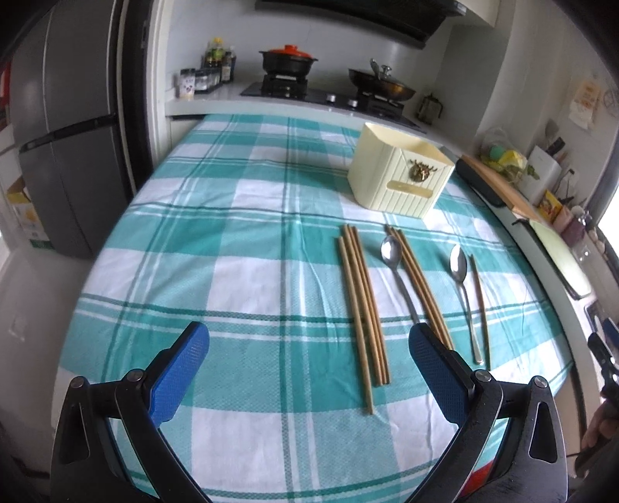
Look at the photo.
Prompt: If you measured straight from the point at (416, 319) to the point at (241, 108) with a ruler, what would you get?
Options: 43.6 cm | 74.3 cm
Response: 74.3 cm

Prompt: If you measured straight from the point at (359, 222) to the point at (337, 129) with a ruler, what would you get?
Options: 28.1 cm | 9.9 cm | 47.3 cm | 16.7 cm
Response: 47.3 cm

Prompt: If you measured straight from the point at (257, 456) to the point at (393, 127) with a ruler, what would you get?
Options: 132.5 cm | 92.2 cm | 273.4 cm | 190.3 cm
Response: 92.2 cm

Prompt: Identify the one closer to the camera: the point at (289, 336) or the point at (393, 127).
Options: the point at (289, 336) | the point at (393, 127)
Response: the point at (289, 336)

